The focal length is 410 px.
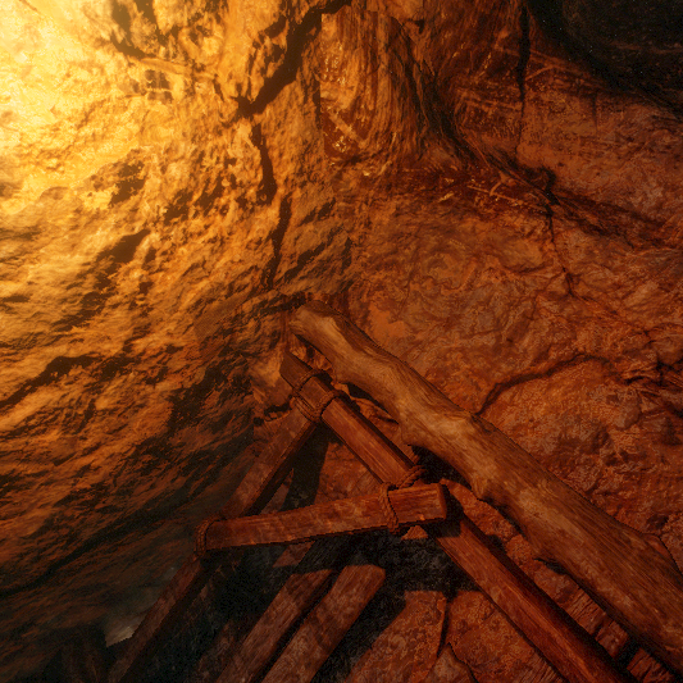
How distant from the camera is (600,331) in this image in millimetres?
2667

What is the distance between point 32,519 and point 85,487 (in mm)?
326

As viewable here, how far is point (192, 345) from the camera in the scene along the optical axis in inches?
115

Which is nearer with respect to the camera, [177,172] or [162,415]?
[177,172]

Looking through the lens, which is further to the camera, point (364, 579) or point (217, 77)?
point (364, 579)

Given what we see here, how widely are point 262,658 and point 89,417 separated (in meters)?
1.96

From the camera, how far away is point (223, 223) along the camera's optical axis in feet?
8.38

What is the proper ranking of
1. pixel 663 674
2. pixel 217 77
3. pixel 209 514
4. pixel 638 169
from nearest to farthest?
pixel 663 674 < pixel 217 77 < pixel 638 169 < pixel 209 514

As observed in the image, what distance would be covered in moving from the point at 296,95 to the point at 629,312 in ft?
8.21

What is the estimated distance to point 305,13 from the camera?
7.50 ft

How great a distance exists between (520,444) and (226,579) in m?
2.99

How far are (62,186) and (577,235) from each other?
298 centimetres

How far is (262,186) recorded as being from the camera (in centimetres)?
261

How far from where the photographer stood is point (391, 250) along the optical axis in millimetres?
3393

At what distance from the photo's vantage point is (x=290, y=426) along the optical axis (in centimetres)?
313

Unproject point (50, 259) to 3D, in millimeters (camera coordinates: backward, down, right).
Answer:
(-2076, -414, -1447)

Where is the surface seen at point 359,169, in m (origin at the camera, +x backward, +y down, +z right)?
(-2.91, -1.25, 0.14)

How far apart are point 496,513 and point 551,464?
0.49 meters

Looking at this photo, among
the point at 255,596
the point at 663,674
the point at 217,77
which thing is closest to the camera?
the point at 663,674

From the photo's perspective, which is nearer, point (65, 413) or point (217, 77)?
point (217, 77)

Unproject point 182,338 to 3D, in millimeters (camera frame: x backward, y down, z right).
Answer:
(-2821, -24, -1072)

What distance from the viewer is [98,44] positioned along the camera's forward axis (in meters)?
1.81

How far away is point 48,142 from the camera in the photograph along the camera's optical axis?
5.88 feet
